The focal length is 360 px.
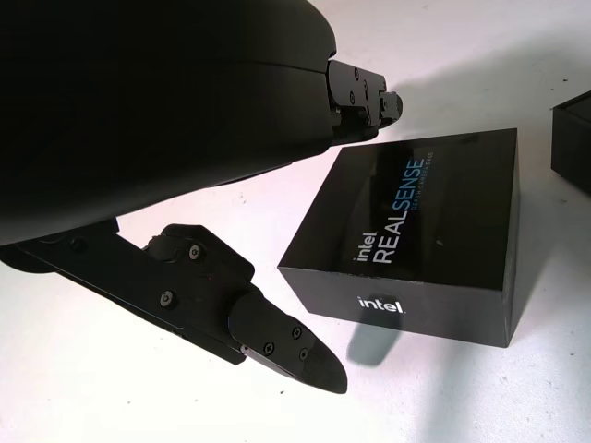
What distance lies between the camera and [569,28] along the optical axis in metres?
0.206

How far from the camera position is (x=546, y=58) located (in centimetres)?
19.9

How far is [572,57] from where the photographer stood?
192mm

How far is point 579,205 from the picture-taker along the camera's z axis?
0.496 feet

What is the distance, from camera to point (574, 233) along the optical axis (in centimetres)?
14.5
